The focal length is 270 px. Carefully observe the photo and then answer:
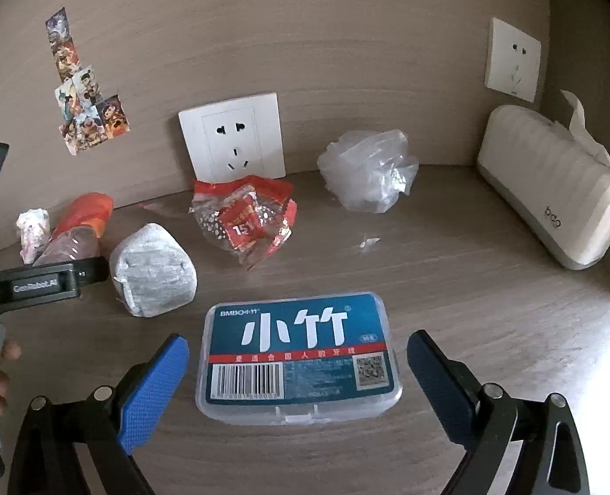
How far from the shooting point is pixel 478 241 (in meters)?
0.18

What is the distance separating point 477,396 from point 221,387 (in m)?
0.09

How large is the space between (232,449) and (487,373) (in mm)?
139

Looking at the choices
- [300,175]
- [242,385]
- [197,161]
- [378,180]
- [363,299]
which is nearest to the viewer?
[242,385]

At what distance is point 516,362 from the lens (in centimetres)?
11.2

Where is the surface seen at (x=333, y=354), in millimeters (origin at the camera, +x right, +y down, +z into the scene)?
(11, 42, 100)

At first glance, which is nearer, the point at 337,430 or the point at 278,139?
the point at 337,430

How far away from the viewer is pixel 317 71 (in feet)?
0.62

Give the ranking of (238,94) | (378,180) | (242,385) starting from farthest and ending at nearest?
1. (238,94)
2. (378,180)
3. (242,385)

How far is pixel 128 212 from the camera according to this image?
24.0cm

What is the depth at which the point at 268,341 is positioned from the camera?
0.10 metres

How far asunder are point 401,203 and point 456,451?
0.19m

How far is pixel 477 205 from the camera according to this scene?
0.21 metres

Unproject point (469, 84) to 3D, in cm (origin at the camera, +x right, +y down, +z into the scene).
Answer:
(16.5, -16.6, 19.6)

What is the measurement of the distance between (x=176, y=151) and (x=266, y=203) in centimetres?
11.9

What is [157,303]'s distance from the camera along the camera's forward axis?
0.14 meters

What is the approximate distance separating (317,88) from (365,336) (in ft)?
0.65

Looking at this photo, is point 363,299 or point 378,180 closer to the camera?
point 363,299

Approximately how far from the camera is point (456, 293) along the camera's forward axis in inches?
5.99

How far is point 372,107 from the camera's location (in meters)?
0.22

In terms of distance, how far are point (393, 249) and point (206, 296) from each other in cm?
12.9

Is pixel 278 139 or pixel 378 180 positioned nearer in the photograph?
pixel 378 180

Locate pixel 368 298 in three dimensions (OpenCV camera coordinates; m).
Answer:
(0.029, 0.023, 0.119)
